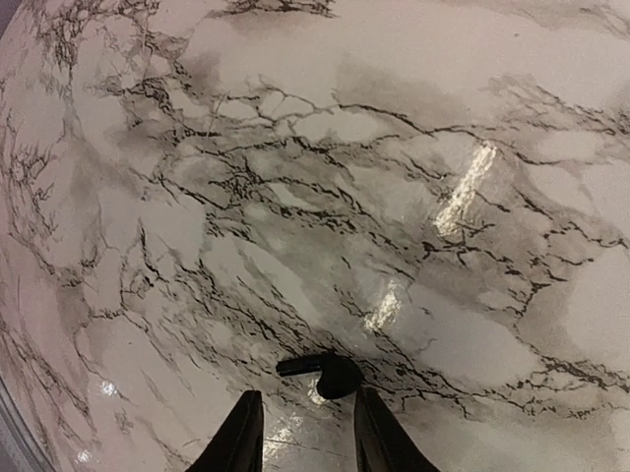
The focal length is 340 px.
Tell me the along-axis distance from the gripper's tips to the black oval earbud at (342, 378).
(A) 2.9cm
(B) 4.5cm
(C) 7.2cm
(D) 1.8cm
D
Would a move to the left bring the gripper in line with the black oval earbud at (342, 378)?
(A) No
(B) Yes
A
